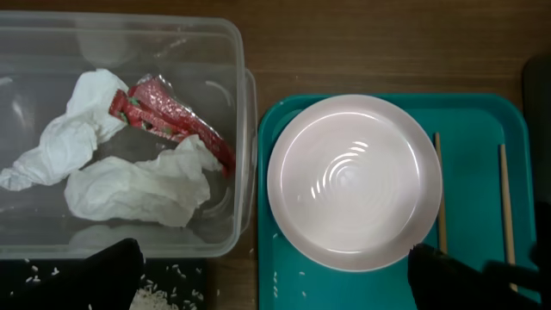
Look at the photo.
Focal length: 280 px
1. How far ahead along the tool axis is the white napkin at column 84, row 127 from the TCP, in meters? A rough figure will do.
Looks like 0.19 m.
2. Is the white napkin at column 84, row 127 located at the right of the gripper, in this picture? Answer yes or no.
No
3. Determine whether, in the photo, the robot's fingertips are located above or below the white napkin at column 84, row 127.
The robot's fingertips appear below the white napkin at column 84, row 127 in the photo.
